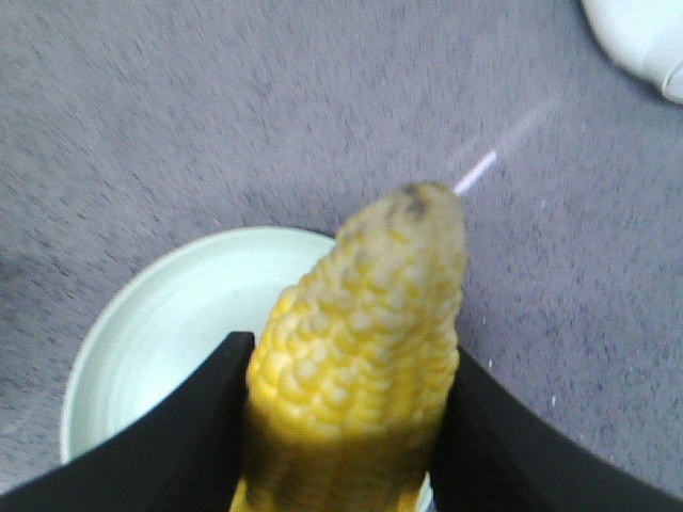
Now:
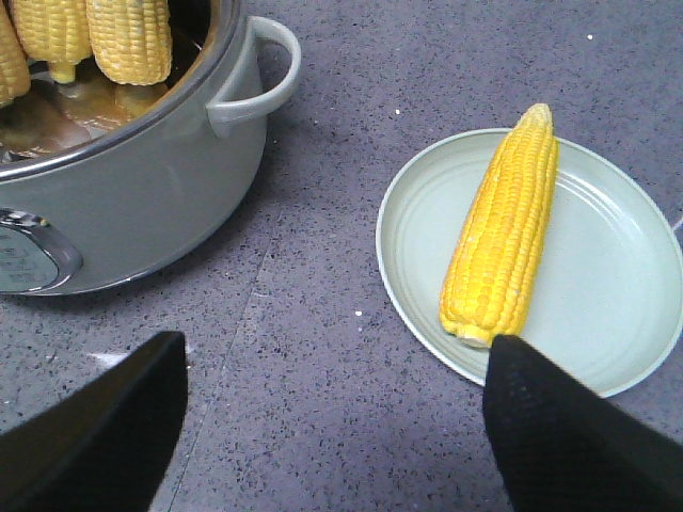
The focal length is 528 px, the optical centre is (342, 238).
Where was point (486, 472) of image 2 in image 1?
out of view
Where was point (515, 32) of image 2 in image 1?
[241, 28]
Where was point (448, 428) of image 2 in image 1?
out of view
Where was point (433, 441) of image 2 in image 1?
out of view
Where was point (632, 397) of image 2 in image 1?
out of view
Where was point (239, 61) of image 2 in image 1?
out of view
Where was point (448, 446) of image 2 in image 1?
out of view
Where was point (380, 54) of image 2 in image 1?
[53, 99]
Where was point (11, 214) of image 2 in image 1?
out of view
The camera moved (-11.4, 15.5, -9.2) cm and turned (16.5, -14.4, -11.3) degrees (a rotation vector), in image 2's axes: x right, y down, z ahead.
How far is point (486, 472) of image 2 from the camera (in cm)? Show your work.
In image 1: out of view, so can't triangulate
Estimated depth ≈ 30.4 cm
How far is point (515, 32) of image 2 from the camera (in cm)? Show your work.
In image 1: (241, 28)
Lens distortion: small
Corrected for the turn = (241, 28) rotated by (-16.5, 14.4, 11.3) degrees = (403, 189)
Shift in y = 189 − 32 = 157 px
Pixels from centre = 189 − 238 = -49 px
Depth = (focal length × move down − pixels from centre × move ahead) / shift = (528 × 15.5 − (-49) × (-9.2)) / 157 = (8184 − 450.8) / 157 = 7733.2 / 157 = 49.3 cm
